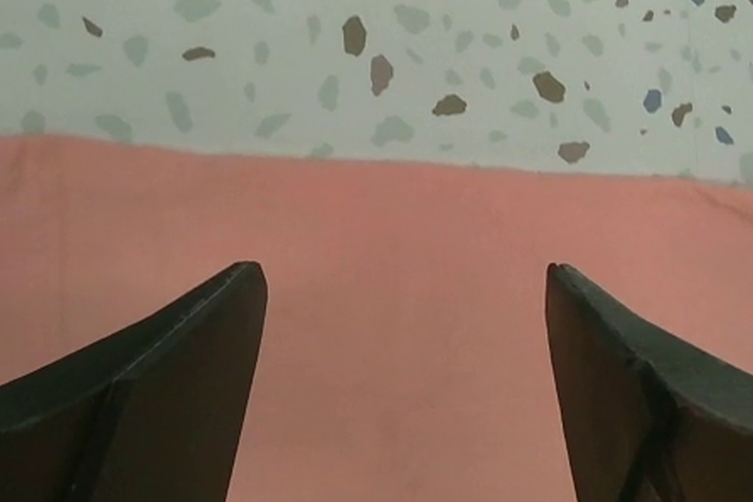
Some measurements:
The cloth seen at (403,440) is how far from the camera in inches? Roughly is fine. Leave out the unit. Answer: 12
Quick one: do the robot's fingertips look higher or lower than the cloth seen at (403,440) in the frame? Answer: higher
